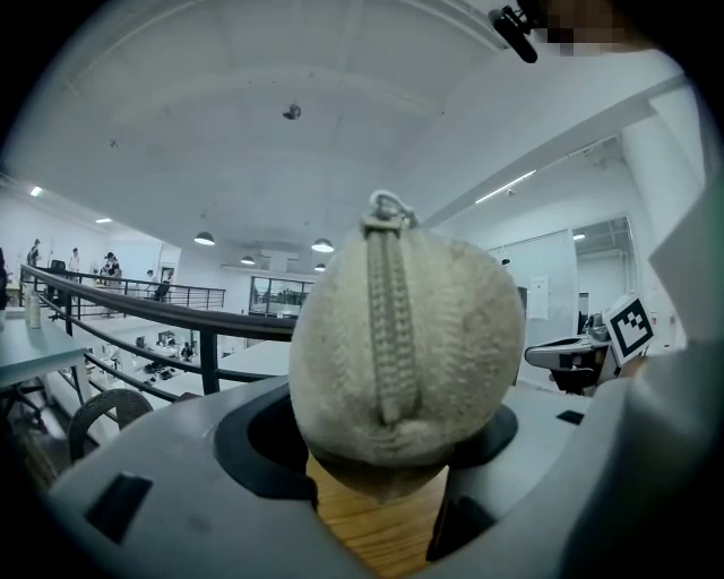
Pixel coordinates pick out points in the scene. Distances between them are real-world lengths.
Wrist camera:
(1) Quick check: how far is pixel x=290, y=241 from pixel x=311, y=202? No need to be exact.
Solution: Approx. 2.3 m
(2) Guess how far pixel x=404, y=169 is from the lens. No need to be exact.
Solution: Approx. 2.5 m
(3) Would you say pixel x=311, y=202 lies more than 2 m from where the camera is? (yes/no)
Solution: Yes
(4) What's the as-the-crow-flies distance from pixel x=232, y=271 to pixel x=379, y=166? No need to be exact.
Solution: Approx. 5.9 m
